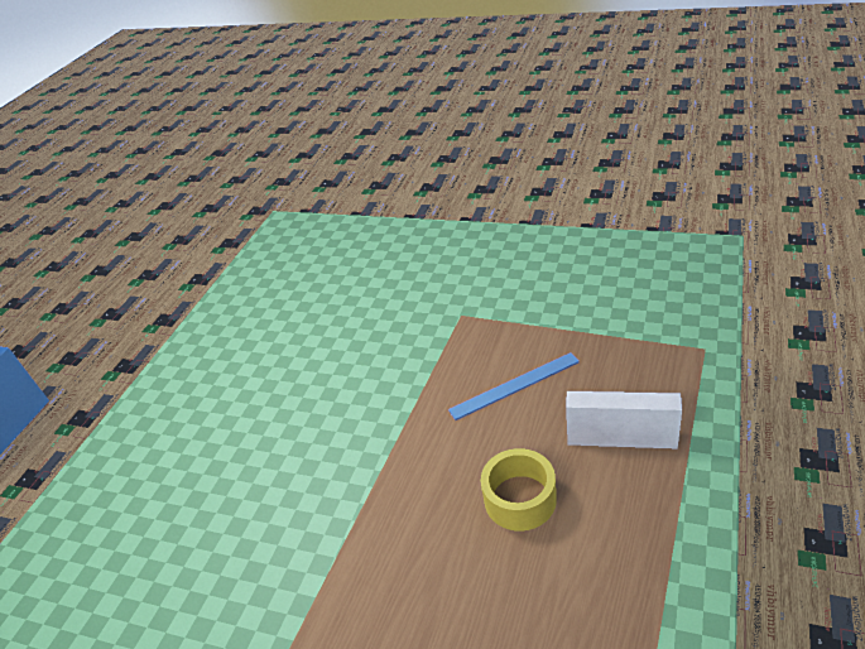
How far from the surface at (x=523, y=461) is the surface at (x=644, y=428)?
Approximately 17 cm
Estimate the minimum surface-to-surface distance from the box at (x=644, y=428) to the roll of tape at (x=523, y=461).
Approximately 6 cm
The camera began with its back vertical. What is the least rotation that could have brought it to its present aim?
Approximately 41 degrees
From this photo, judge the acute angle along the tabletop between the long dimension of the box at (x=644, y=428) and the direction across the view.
Approximately 10 degrees
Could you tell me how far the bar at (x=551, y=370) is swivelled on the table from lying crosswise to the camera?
Approximately 25 degrees
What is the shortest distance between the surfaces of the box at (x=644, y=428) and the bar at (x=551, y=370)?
Approximately 11 cm
